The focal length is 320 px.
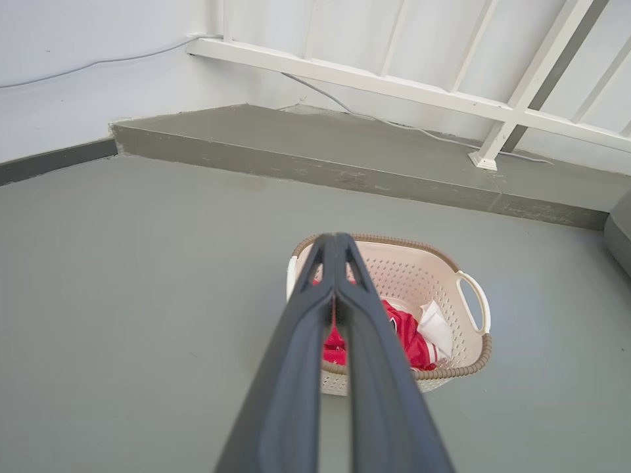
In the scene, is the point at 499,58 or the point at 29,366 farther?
the point at 499,58

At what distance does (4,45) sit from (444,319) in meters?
0.915

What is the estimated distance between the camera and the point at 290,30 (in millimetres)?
914

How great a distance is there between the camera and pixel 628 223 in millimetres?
794

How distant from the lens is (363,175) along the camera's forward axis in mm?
852

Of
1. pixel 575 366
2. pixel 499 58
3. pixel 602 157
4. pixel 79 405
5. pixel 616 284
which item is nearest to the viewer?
pixel 79 405

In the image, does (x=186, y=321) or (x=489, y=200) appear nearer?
(x=186, y=321)

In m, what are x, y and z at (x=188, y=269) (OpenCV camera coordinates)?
(-0.242, 0.062, 0.617)

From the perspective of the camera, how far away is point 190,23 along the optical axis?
28.67 inches

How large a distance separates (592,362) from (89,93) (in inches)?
47.06

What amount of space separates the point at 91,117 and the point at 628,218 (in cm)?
136.1

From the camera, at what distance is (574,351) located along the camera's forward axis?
0.631 m

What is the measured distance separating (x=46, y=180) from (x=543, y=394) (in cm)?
109.7

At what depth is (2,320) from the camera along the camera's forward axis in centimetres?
49.0

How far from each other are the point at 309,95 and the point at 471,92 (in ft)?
1.789

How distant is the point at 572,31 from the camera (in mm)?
720

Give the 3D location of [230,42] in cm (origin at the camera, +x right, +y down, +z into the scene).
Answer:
(-20.9, -47.8, 77.0)

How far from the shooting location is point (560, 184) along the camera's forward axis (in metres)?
0.998

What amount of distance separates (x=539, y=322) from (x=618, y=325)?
22.2cm

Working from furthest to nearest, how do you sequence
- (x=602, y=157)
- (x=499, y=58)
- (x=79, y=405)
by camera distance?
(x=602, y=157) > (x=499, y=58) > (x=79, y=405)

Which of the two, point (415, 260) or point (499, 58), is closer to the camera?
point (415, 260)

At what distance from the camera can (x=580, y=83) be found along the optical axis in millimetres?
985

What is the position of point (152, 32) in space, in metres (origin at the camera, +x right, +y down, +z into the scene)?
(-0.361, -0.452, 0.689)
